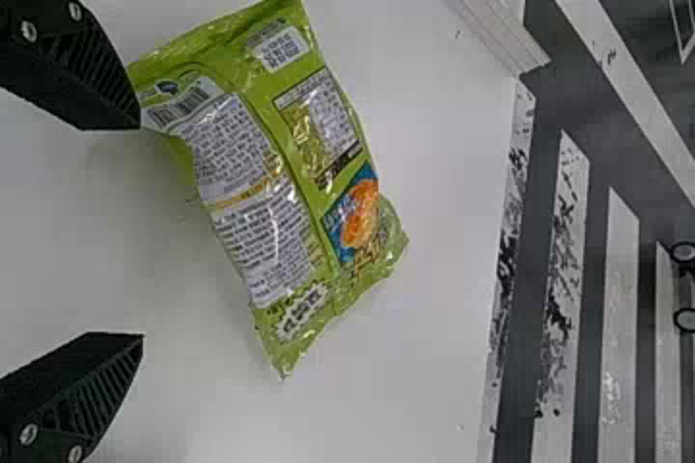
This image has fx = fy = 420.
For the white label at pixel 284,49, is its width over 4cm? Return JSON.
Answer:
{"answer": false}
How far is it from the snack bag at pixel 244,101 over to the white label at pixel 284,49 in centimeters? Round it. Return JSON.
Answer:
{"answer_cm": 5}
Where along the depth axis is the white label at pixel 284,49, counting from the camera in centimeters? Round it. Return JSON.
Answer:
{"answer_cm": 27}
